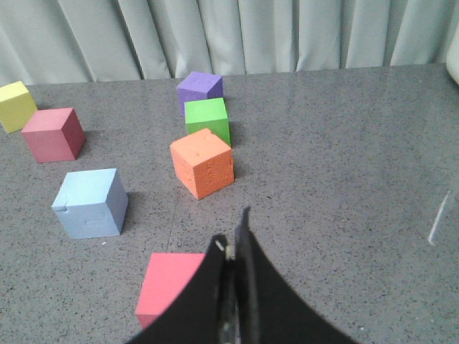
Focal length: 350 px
Prompt: A vertical line starts at the photo's centre and slides sideways. To reach a side edge without ever crossing the notched blue block near x=90, y=206, which way should it slide, right or left?
a) left
b) right
Response: b) right

Prompt: If the arm must approach the pink cube near x=53, y=134 from the side without crossing over the purple cube near x=199, y=86 in the image, should it come from the left or right?
a) right
b) left
Response: b) left

Prompt: To touch the notched blue block near x=90, y=206, would the camera have to travel farther than the purple cube near x=199, y=86 is from it?
a) yes
b) no
Response: b) no

Prompt: Were the pink cube near x=53, y=134 exchanged with an item placed at the very middle of the picture, in which direction, left or right, would the pink cube near x=53, y=134 be carried?
a) left
b) right
Response: b) right

Prompt: If I'm looking into the lens and want the purple cube near x=199, y=86 moved next to the notched blue block near x=90, y=206, do I move it to my left or right?
a) left
b) right
Response: b) right

Prompt: After exchanging the positions of the purple cube near x=199, y=86 and the notched blue block near x=90, y=206, would the camera see the notched blue block near x=90, y=206 as the more distant of the two?
a) no
b) yes
Response: b) yes

